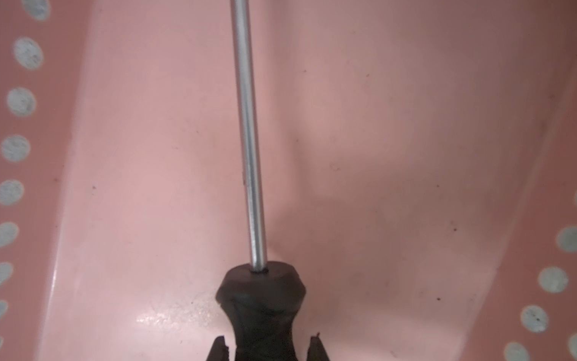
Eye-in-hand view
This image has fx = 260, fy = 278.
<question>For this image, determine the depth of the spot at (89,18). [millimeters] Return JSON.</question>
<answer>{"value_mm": 102}</answer>
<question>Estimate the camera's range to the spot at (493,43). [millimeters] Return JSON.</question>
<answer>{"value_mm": 99}</answer>
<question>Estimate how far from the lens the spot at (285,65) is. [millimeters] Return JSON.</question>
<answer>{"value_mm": 104}</answer>
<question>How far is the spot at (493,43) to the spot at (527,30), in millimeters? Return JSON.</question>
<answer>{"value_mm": 11}</answer>
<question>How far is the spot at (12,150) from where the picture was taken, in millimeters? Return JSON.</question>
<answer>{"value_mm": 90}</answer>
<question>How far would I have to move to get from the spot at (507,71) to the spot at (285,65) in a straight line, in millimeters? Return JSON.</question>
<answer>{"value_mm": 82}</answer>
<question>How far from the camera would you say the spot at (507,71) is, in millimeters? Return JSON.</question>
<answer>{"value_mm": 99}</answer>
